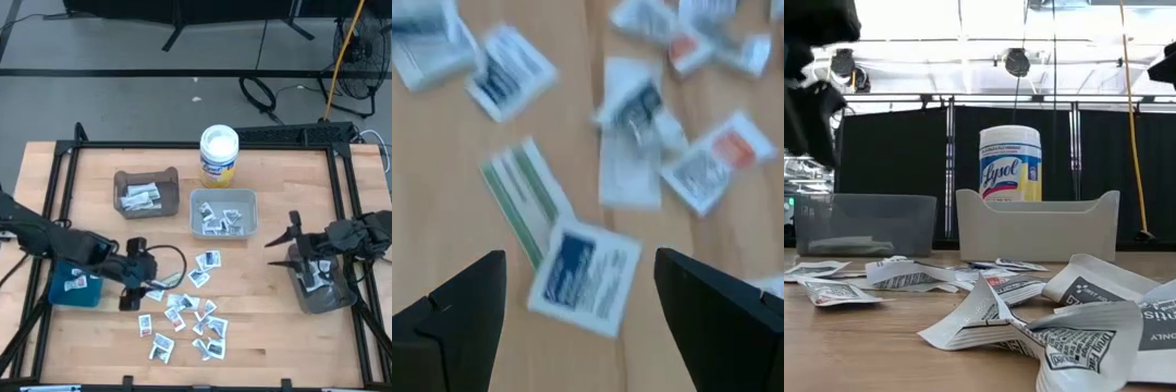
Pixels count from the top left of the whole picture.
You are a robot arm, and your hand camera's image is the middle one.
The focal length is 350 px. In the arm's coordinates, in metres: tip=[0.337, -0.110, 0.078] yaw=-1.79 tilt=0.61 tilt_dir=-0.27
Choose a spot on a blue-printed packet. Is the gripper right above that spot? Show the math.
Blue-printed packet: pixel (582, 271)
Spot straight below the gripper: (560, 274)
Error right in the picture: about 0.012 m
Error up in the picture: about 0.001 m
Picture right, in the arm's axes = (cos(yaw), sin(yaw)) = (cos(-1.79), sin(-1.79)) = (-0.217, -0.976)
Picture up, in the arm's axes = (-sin(yaw), cos(yaw)) = (0.976, -0.217)
Move = error right * picture right + error up * picture up = 0.012 * (-0.217, -0.976) + 0.001 * (0.976, -0.217) = (-0.002, -0.012) m
New position = tip + move = (0.337, -0.110) + (-0.002, -0.012) = (0.335, -0.122) m
Length of the move = sqrt((-0.002)^2 + (-0.012)^2) = 0.012 m
Lined up (within 0.02 m)? 0.012 < 0.02, so yes
